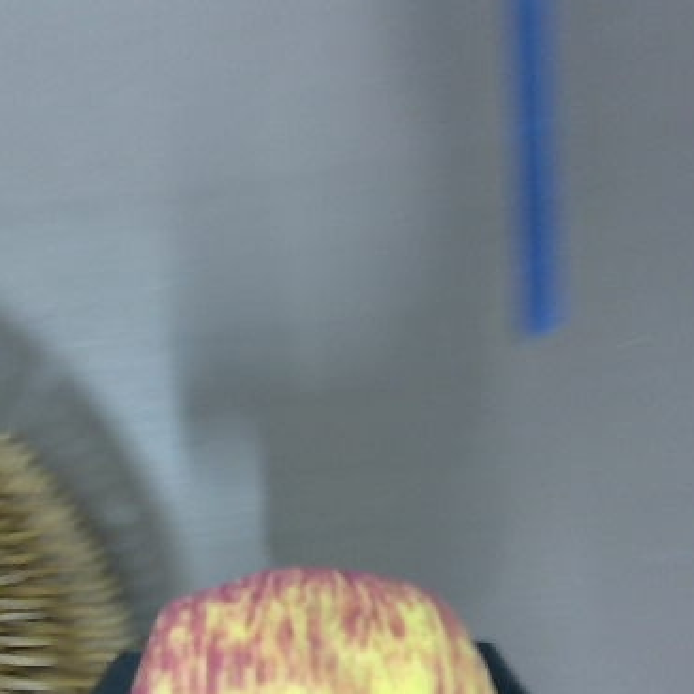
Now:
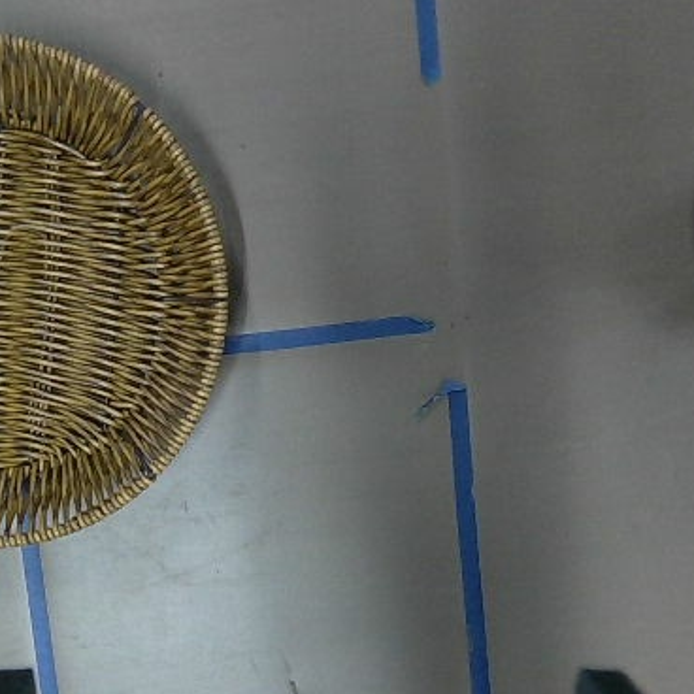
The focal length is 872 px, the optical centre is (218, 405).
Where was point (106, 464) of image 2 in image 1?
out of view
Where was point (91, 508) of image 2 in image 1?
out of view
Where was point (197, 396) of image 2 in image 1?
out of view
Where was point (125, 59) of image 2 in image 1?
out of view
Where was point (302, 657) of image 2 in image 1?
out of view
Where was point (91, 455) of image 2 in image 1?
out of view
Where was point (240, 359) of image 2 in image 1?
out of view
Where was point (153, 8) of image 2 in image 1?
[19, 215]
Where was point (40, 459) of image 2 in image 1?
out of view
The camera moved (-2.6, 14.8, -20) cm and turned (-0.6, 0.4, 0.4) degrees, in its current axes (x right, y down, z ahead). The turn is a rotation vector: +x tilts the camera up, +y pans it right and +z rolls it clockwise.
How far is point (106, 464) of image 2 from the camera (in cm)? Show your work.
Match in image 1: out of view, so can't triangulate
Depth by eye ≈ 45.8 cm
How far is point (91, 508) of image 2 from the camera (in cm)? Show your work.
Match in image 1: out of view, so can't triangulate
Depth by eye ≈ 44.5 cm
